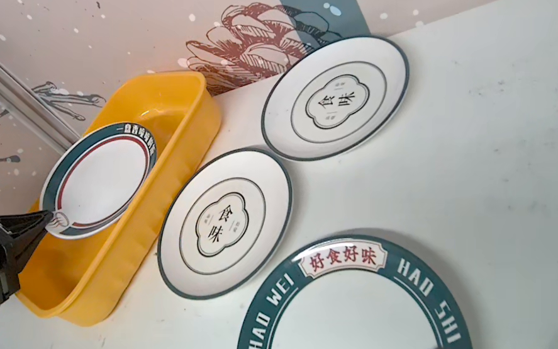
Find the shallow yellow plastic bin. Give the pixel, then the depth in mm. (x=126, y=268), 500 mm
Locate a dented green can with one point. The camera can't see the dented green can from here.
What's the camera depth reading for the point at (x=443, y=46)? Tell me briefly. Depth: 485 mm.
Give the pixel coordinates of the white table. (x=557, y=121)
